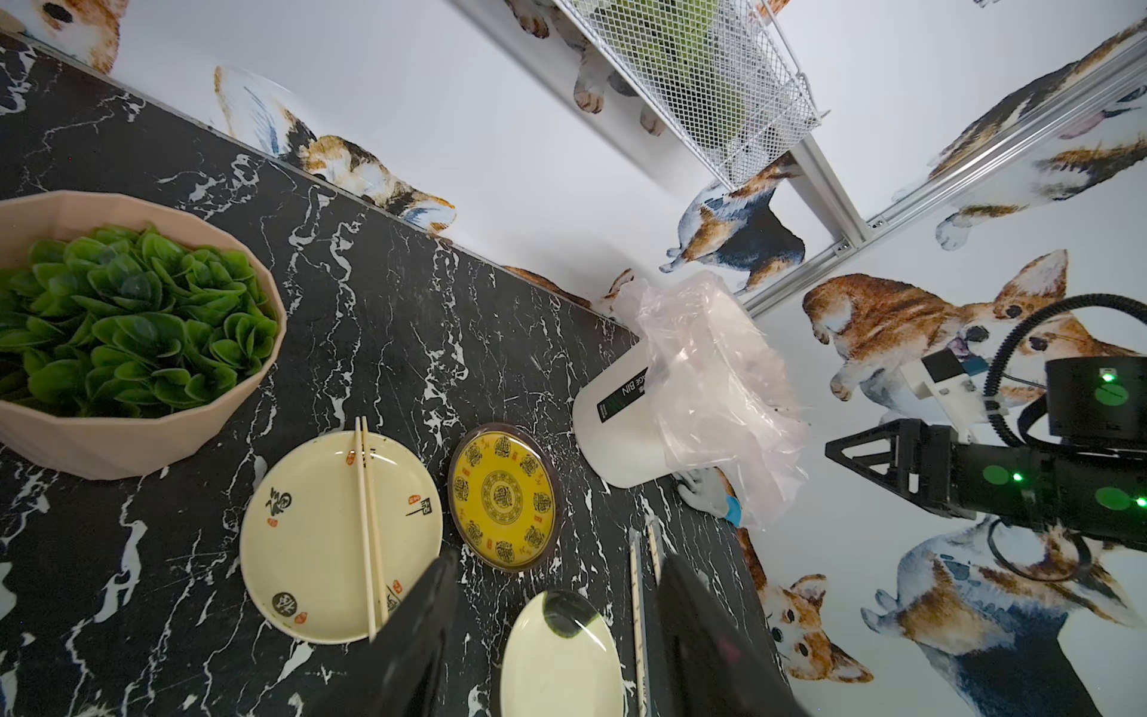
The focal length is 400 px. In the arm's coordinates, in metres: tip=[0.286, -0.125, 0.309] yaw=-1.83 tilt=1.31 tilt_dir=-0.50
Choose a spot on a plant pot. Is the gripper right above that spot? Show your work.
Plant pot: at (101, 449)
Where the gripper would land: (257, 685)
Error right in the image ≈ -0.125 m
Error up in the image ≈ 0.078 m
Image right, in the arm's axes = (cos(yaw), sin(yaw)) = (cos(-1.83), sin(-1.83)) = (-0.256, -0.967)
Image up, in the arm's axes = (-sin(yaw), cos(yaw)) = (0.967, -0.256)
Move = error right * image right + error up * image up = -0.125 * (-0.256, -0.967) + 0.078 * (0.967, -0.256) = (0.107, 0.101) m
Goal = tip + move = (0.286, -0.125) + (0.107, 0.101) = (0.393, -0.024) m
Distance to move = sqrt(0.107^2 + 0.101^2) = 0.147 m
Lined up (within 0.02 m)? 0.147 >= 0.02, so no
